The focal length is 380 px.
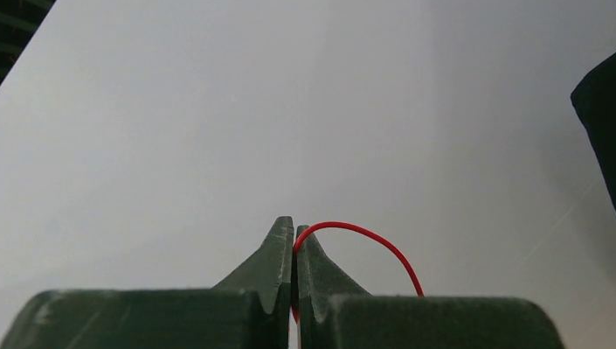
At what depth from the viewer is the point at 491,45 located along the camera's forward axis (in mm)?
487

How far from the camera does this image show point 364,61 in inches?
19.15

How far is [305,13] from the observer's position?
47.6 centimetres

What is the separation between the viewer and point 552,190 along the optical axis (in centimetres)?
51.7

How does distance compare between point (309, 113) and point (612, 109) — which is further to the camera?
point (309, 113)

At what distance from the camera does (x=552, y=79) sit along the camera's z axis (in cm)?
49.6

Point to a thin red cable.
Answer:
(368, 233)

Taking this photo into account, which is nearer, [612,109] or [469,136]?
[612,109]

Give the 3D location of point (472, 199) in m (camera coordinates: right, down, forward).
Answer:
(0.223, 0.034, 0.516)

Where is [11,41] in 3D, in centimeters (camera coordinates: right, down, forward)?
(-164.6, -73.9, 204.2)

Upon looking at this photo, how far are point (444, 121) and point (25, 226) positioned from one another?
584 mm

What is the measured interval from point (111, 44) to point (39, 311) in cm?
52.7

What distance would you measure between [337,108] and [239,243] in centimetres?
22.5

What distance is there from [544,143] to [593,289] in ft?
0.749

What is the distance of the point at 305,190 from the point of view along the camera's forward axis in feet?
1.668

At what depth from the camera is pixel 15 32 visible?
202.8cm

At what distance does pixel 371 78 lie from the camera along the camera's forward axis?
490 millimetres

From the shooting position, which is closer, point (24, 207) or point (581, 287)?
point (24, 207)
